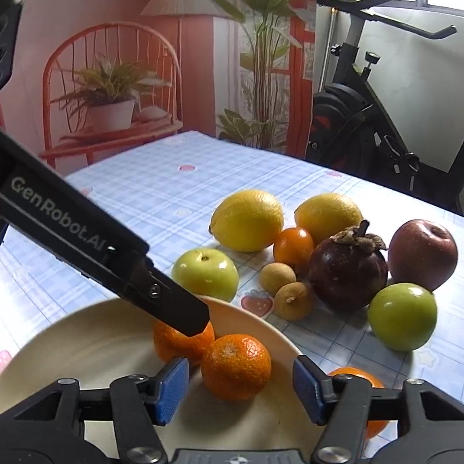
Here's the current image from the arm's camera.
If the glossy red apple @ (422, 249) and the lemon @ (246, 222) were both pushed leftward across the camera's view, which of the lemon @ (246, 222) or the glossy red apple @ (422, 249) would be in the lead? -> the lemon
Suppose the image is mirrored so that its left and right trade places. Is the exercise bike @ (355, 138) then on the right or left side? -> left
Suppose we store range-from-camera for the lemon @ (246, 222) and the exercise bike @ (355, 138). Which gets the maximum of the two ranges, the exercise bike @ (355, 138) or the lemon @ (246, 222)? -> the exercise bike
